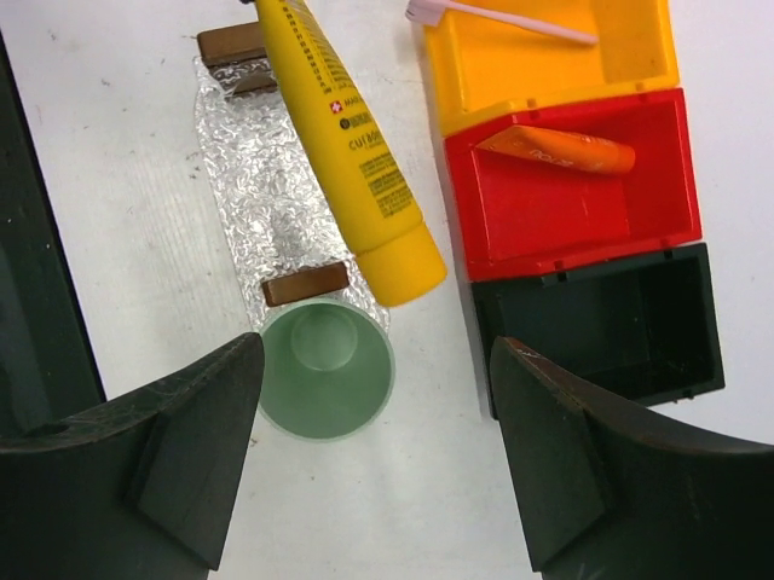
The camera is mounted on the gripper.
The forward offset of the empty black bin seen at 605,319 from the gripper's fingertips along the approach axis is 18.2 cm.
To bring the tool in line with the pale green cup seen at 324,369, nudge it left.
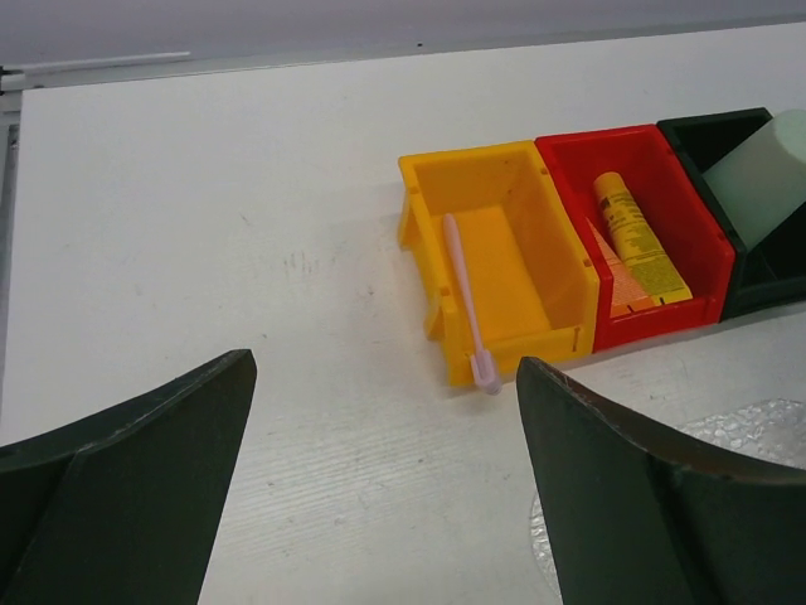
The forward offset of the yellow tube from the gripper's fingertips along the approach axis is 23.7 cm.
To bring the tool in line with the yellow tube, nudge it right.
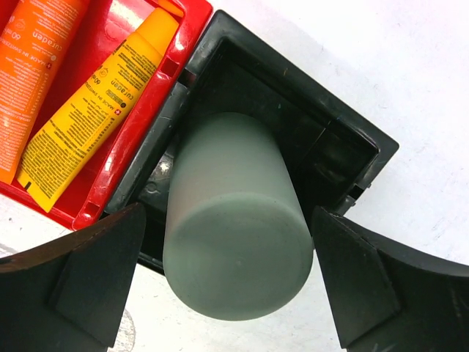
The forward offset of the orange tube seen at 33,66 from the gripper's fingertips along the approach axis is 7.7 cm.
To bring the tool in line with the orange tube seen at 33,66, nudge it left.
